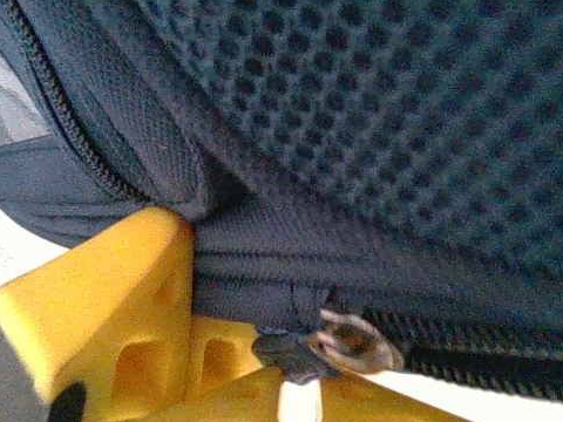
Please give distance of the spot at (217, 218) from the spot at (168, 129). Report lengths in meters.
~0.018 meters
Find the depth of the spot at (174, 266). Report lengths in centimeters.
~8.6 centimeters
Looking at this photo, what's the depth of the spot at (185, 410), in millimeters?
~72 millimeters
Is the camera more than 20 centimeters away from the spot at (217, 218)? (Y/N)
N
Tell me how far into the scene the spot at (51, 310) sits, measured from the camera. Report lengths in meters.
~0.082 meters
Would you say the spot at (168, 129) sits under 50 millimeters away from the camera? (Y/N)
N
